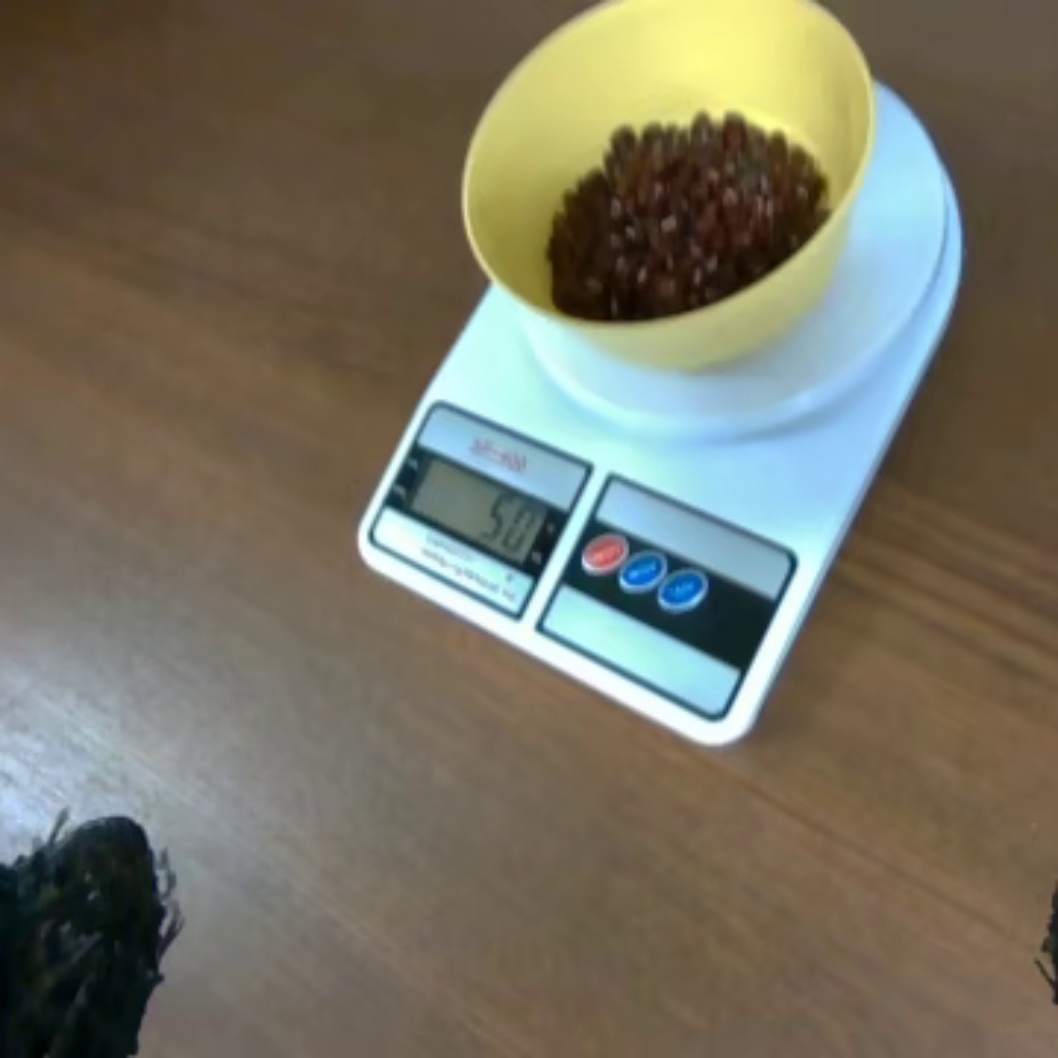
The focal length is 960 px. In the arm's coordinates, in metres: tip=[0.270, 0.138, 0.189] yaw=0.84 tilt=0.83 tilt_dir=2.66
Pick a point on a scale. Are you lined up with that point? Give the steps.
Scale: pixel (612, 509)
Spot straight below the gripper: (797, 894)
Gap right in the picture ≈ -0.050 m
Gap up in the picture ≈ 0.115 m
Picture right, in the arm's axes = (cos(yaw), sin(yaw)) = (cos(0.84), sin(0.84)) = (0.667, 0.745)
Picture up, in the arm's axes = (-sin(yaw), cos(yaw)) = (-0.745, 0.667)
Move = gap right × picture right + gap up × picture up = -0.050 × (0.667, 0.745) + 0.115 × (-0.745, 0.667) = (-0.119, 0.039) m
New position = tip + move = (0.270, 0.138) + (-0.119, 0.039) = (0.151, 0.177) m
Distance to move = √((-0.119)² + 0.039²) = 0.125 m
Lined up (within 0.02 m)? 0.125 ≥ 0.02, so no
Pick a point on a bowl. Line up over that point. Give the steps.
Bowl: pixel (650, 60)
Spot straight below the gripper: (797, 894)
Gap right in the picture ≈ -0.025 m
Gap up in the picture ≈ 0.247 m
Picture right, in the arm's axes = (cos(yaw), sin(yaw)) = (cos(0.84), sin(0.84)) = (0.667, 0.745)
Picture up, in the arm's axes = (-sin(yaw), cos(yaw)) = (-0.745, 0.667)
Move = gap right × picture right + gap up × picture up = -0.025 × (0.667, 0.745) + 0.247 × (-0.745, 0.667) = (-0.201, 0.146) m
New position = tip + move = (0.270, 0.138) + (-0.201, 0.146) = (0.069, 0.284) m
Distance to move = √((-0.201)² + 0.146²) = 0.248 m
Lined up to begin with (within 0.02 m)? 0.248 ≥ 0.02, so no
